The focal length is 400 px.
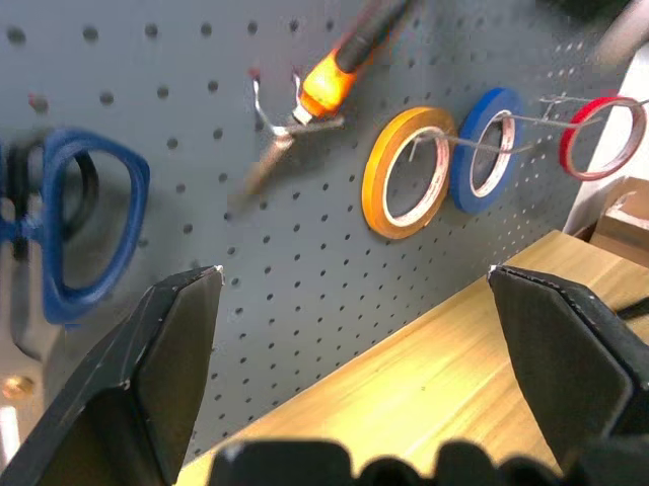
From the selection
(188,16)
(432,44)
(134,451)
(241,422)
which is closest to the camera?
(134,451)

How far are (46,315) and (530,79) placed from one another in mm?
418

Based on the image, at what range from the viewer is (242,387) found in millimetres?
312

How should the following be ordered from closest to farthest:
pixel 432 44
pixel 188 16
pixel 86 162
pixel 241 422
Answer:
pixel 86 162
pixel 188 16
pixel 432 44
pixel 241 422

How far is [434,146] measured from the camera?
1.055 feet

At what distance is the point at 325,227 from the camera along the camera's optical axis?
0.284 metres

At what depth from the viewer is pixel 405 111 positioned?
0.915 ft

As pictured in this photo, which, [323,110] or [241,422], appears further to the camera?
[241,422]

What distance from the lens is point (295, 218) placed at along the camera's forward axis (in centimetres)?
26.2

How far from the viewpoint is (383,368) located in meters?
0.387

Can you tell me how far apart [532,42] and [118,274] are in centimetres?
37.7

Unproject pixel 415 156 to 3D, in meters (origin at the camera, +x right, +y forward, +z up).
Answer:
(0.072, 0.311, 0.069)

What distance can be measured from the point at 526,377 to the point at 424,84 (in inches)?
9.54

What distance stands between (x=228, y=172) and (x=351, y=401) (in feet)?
0.794

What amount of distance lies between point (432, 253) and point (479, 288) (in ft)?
0.421

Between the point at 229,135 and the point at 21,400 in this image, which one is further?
the point at 229,135

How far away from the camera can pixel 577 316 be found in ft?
0.242

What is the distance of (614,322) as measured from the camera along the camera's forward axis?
0.071m

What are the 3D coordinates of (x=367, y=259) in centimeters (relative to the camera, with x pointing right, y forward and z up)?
(3.7, 33.4, -1.3)

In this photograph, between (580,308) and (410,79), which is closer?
(580,308)

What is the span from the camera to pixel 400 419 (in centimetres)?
34.3

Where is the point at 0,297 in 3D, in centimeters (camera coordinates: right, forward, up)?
(-11.4, 13.9, -1.9)

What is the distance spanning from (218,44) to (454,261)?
34.3cm
